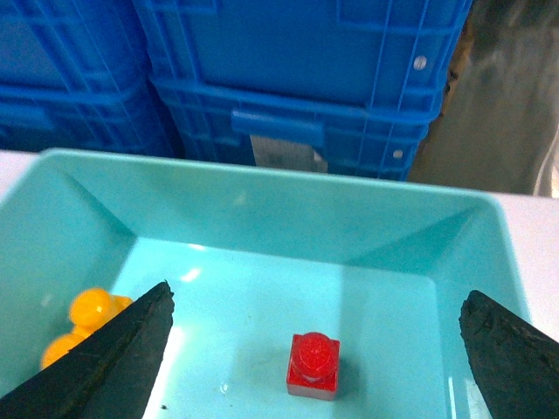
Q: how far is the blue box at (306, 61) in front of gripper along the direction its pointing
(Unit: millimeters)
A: roughly 292 mm
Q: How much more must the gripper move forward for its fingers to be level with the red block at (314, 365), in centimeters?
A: roughly 6.1 cm
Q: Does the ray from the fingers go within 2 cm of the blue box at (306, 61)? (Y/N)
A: N
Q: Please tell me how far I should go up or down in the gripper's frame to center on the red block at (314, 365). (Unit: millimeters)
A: down by 111 mm
